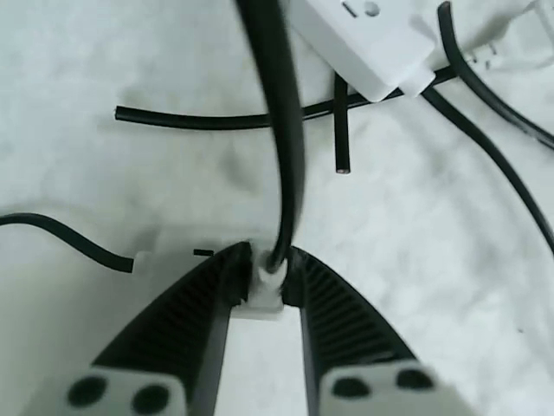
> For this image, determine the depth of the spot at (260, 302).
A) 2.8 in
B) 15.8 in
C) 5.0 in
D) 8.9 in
C
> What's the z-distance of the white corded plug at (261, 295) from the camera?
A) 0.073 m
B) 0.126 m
B
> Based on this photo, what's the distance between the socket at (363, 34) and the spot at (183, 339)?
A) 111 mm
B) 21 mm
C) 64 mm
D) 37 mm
A
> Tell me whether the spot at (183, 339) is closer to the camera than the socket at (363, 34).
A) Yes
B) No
A
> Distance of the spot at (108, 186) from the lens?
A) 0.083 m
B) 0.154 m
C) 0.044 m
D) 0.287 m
B
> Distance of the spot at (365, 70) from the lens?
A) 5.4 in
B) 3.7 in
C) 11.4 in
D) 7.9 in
A
